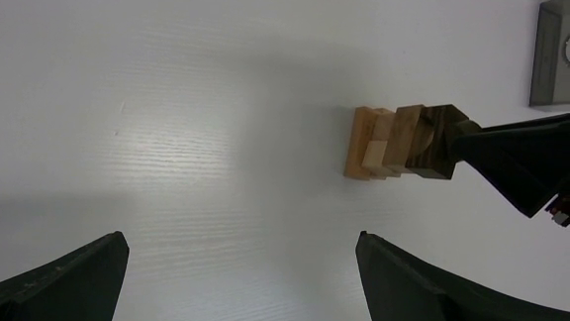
[INFO] the dark block at (436, 138) L/R of the fingertips: right
[INFO] the tower at (377, 143) left or right of hand: right
[INFO] the tower at (377, 143) along-axis offset from fingertips (mm): 209
